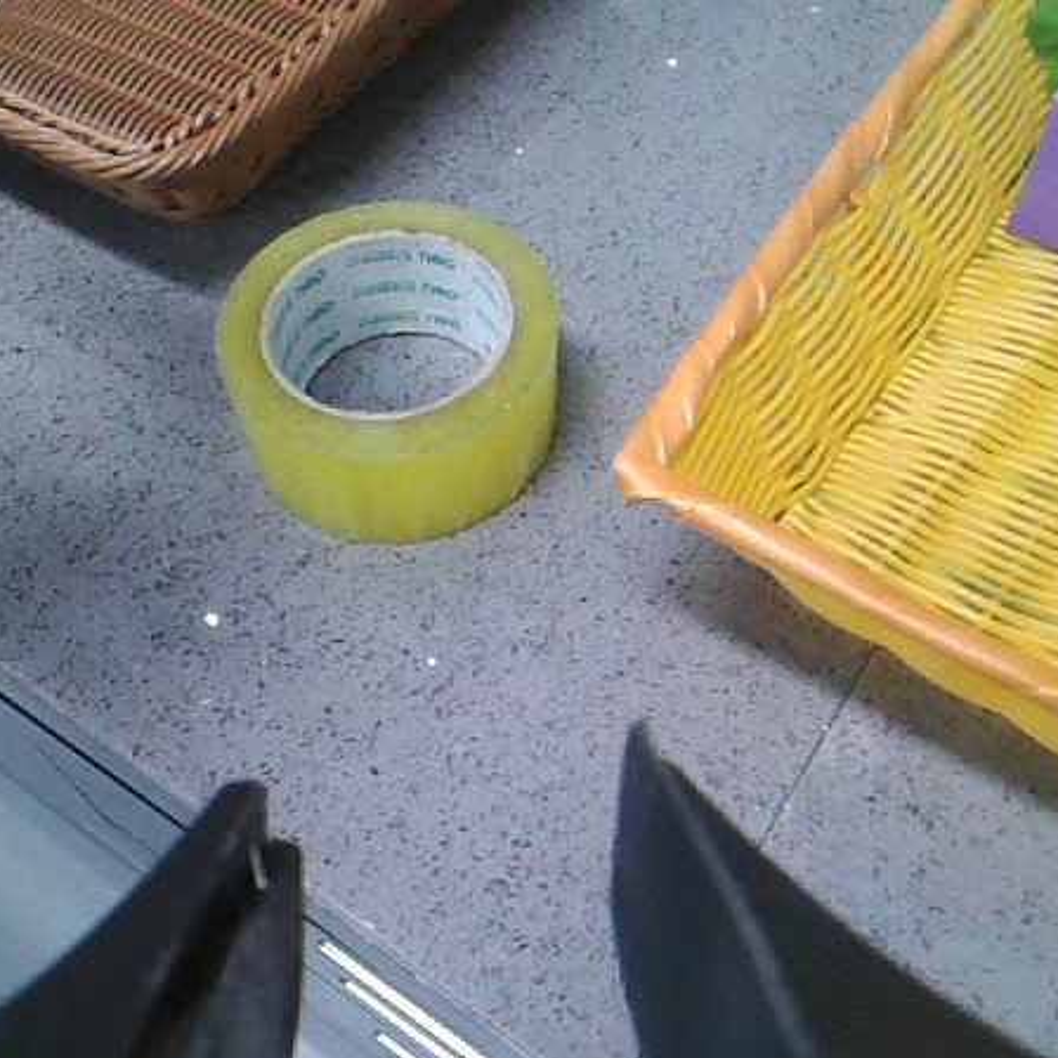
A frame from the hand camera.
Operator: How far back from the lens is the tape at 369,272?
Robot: 40.8 centimeters
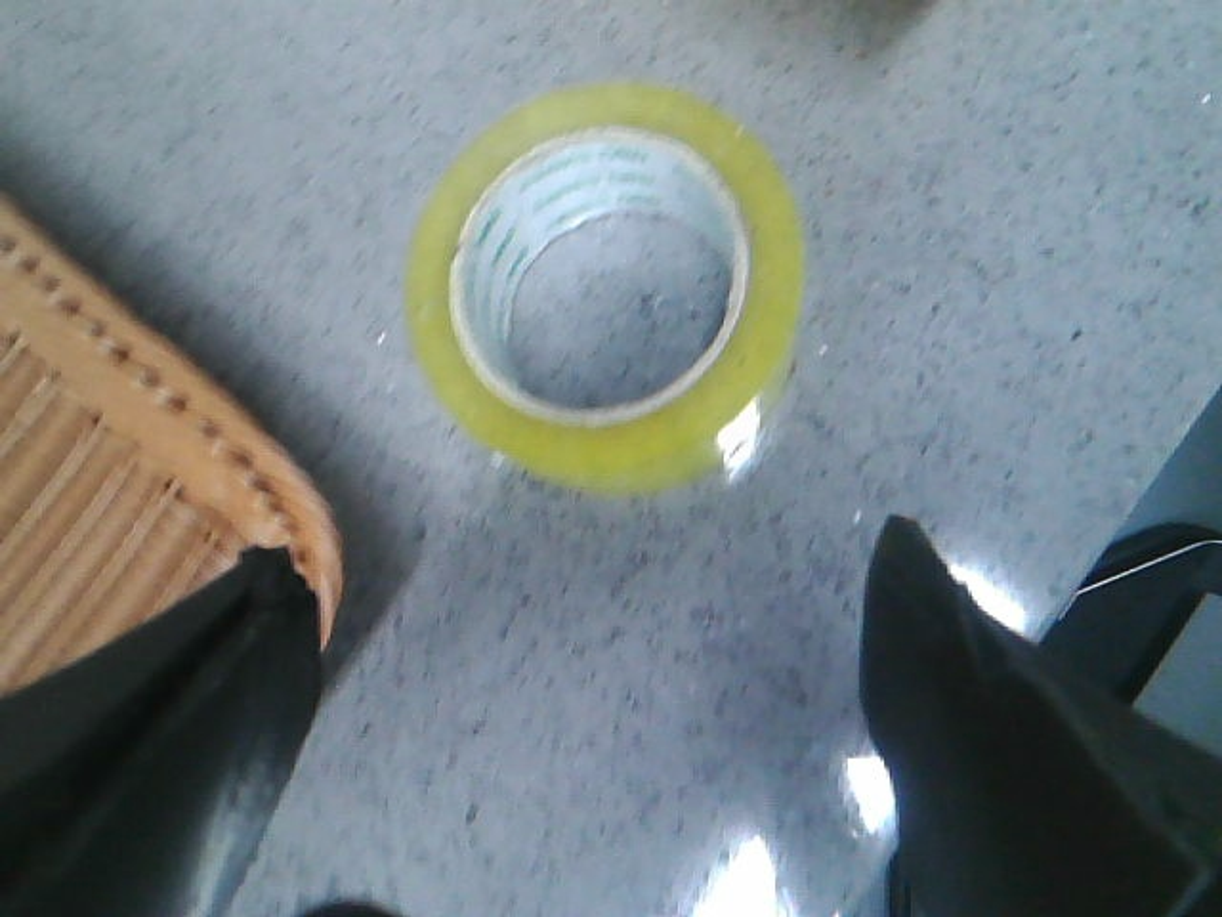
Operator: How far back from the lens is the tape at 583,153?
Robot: 27.0 centimeters
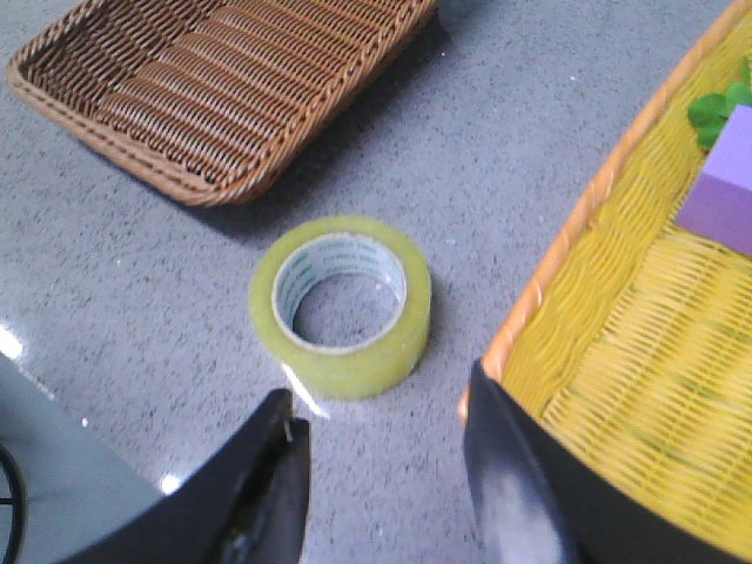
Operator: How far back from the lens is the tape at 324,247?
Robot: 37.4 centimeters
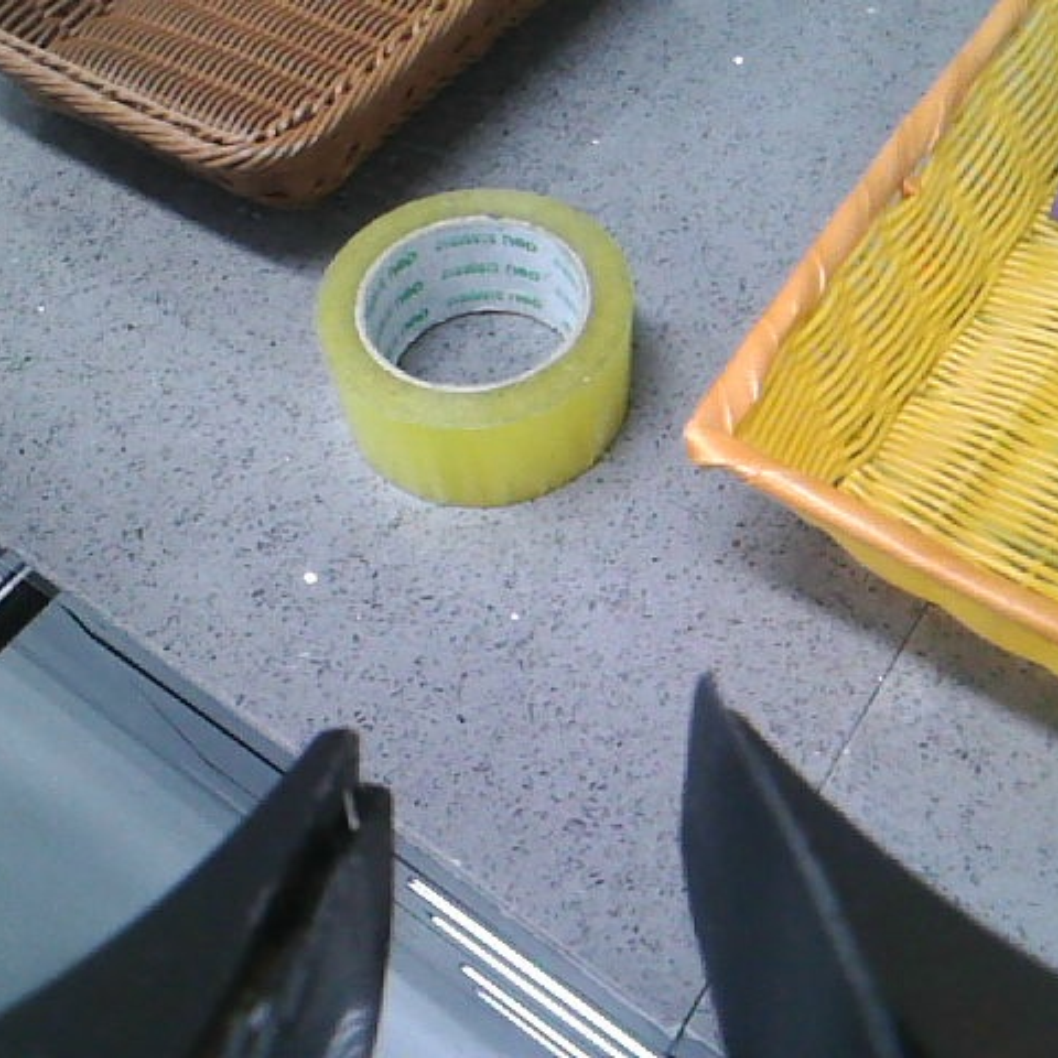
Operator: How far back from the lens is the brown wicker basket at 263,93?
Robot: 49.7 centimeters
